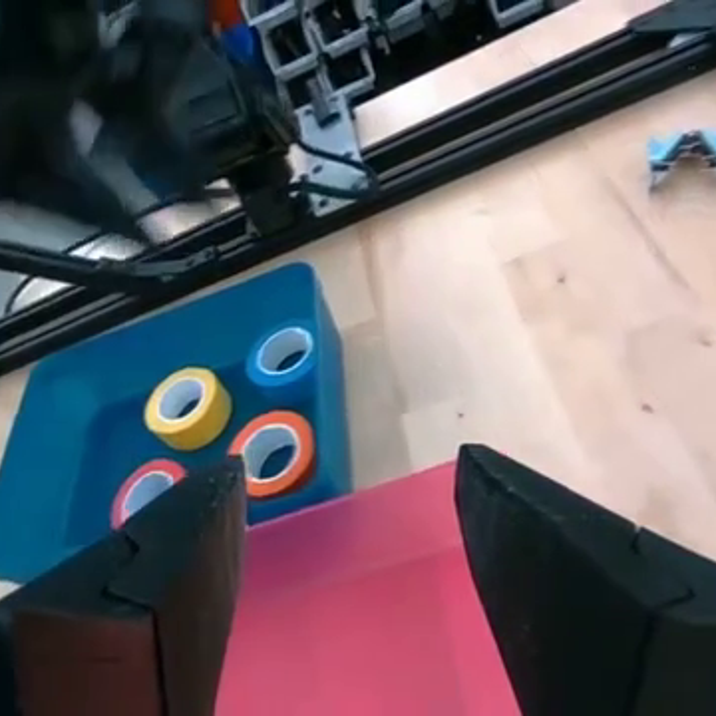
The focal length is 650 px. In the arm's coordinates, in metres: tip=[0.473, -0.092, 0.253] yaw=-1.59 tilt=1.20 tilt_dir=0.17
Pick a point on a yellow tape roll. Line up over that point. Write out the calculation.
Yellow tape roll: at (189, 404)
Spot straight below the gripper: below the image
Offset right in the image ≈ -0.199 m
Offset up in the image ≈ 0.264 m
Image right, in the arm's axes = (cos(yaw), sin(yaw)) = (cos(-1.59), sin(-1.59)) = (-0.019, -1.000)
Image up, in the arm's axes = (-sin(yaw), cos(yaw)) = (1.000, -0.019)
Move = offset right * image right + offset up * image up = -0.199 * (-0.019, -1.000) + 0.264 * (1.000, -0.019) = (0.268, 0.194) m
New position = tip + move = (0.473, -0.092) + (0.268, 0.194) = (0.741, 0.102) m
Length of the move = sqrt(0.268^2 + 0.194^2) = 0.331 m
Lined up to begin with (within 0.02 m)? 0.331 >= 0.02, so no
